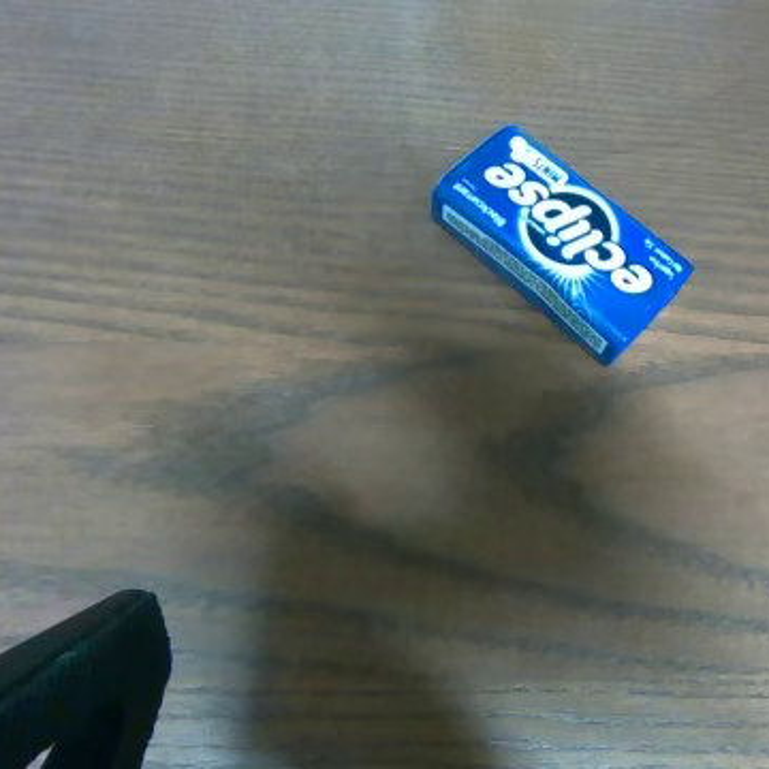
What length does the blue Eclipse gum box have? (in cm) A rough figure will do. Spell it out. eight centimetres
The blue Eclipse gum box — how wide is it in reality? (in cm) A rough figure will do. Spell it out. four centimetres
